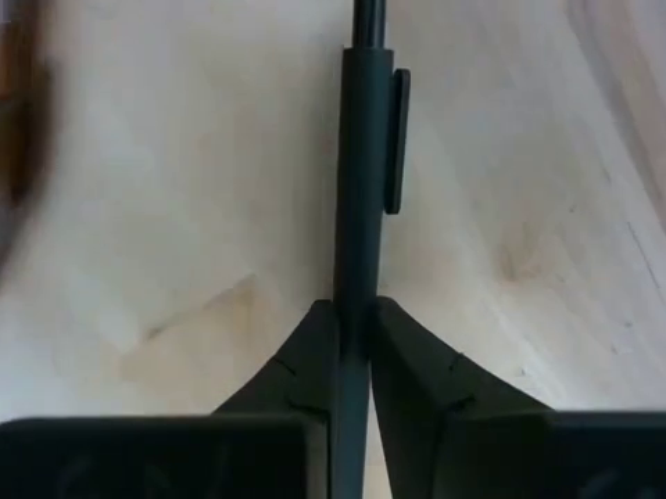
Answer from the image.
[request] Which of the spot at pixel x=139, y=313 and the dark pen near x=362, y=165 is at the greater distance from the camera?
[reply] spot at pixel x=139, y=313
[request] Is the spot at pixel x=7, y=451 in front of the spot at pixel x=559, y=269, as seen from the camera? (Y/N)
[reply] Y
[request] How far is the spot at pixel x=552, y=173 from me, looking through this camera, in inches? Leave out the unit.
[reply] 4.1
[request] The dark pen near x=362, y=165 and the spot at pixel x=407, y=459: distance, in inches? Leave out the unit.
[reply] 2.3
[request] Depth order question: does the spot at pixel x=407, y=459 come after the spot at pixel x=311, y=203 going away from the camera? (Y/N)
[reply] N
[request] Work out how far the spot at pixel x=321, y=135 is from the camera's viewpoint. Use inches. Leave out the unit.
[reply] 4.1
